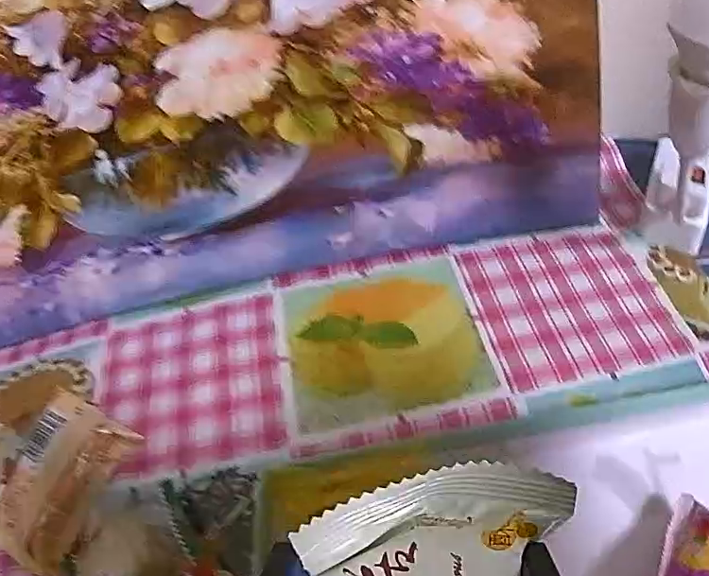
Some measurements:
the point at 336,289 depth value = 38.1 centimetres.
lens-to-point at 240,430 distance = 31.1 centimetres.
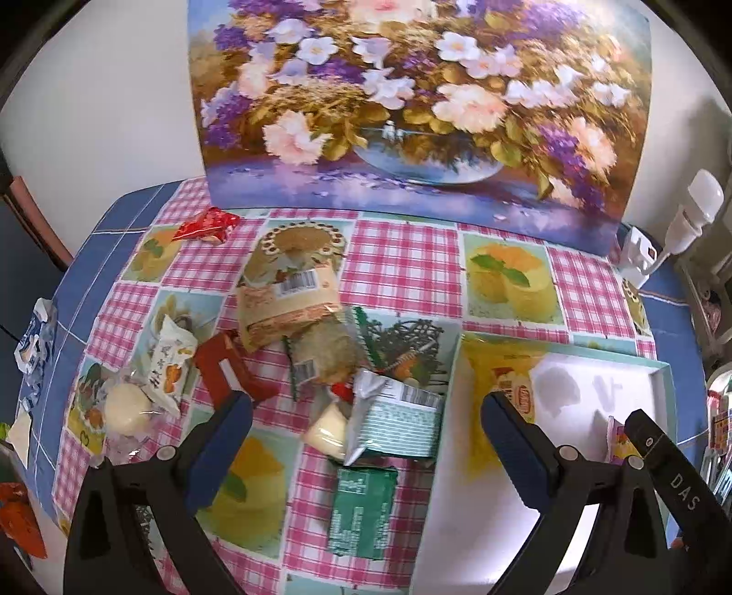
the point at 281,285 depth value = 23.4 centimetres.
lens-to-point at 407,363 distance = 23.8 centimetres.
